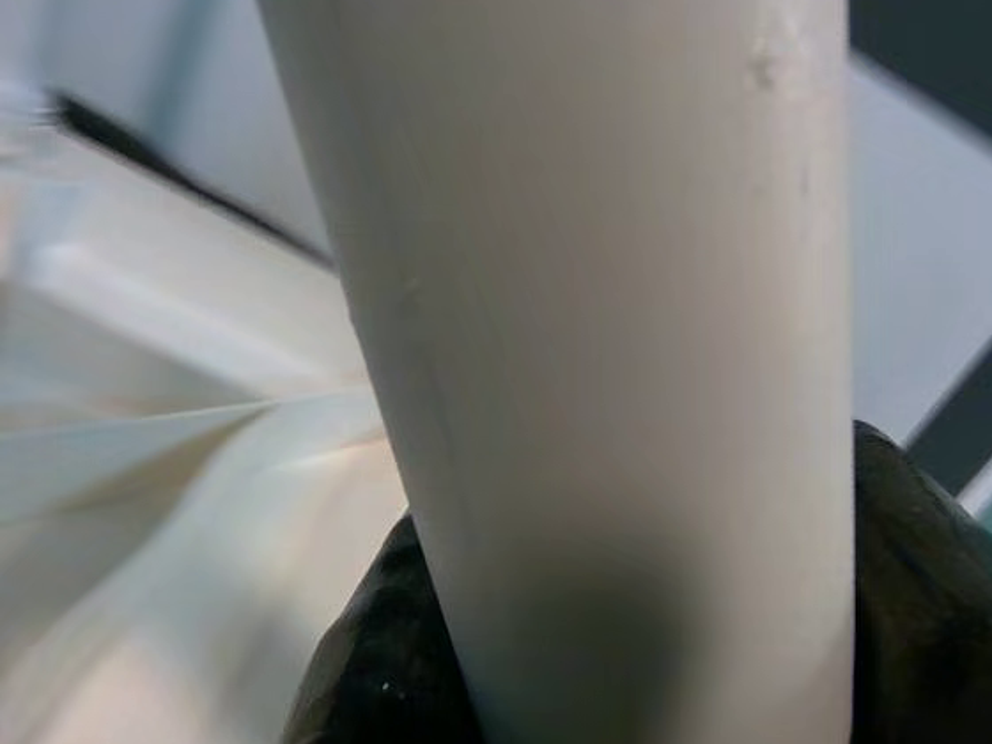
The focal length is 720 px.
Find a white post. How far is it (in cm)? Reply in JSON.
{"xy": [560, 418], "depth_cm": 5.2}
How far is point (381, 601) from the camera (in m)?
0.064
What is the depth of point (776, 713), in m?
0.058
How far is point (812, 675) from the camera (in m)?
0.059
